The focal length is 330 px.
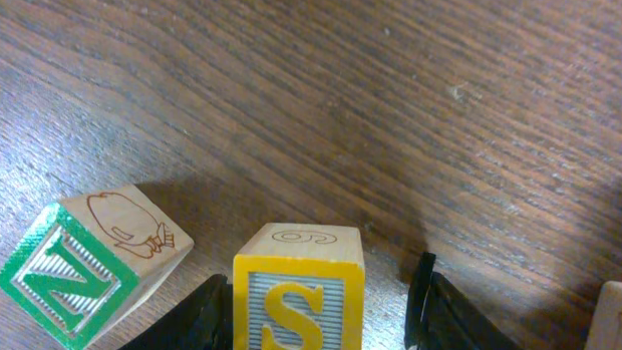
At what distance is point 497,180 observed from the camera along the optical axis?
10.1 cm

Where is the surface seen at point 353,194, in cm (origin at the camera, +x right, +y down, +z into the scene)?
(1.3, 0.6, 10.3)

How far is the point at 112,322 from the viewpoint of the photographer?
3.52 inches

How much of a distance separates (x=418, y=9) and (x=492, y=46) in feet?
0.080

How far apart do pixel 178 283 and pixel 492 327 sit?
0.311ft

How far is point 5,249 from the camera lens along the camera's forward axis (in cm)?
11.7

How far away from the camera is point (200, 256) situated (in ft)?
0.360

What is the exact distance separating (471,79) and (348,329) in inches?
3.13

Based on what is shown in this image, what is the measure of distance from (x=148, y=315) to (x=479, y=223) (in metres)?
0.116

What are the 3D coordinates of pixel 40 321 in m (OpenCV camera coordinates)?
(-0.071, 0.038, 0.083)

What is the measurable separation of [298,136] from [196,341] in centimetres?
6.2

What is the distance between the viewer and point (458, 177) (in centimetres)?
10.2

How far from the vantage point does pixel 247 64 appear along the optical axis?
0.340 ft

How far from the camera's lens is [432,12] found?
9.8 centimetres

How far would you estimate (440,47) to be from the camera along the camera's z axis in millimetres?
99

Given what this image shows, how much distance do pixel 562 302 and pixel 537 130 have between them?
0.053 meters

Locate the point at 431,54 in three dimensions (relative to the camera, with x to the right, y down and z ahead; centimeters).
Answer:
(3.7, -3.7, 9.9)

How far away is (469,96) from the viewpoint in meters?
0.099
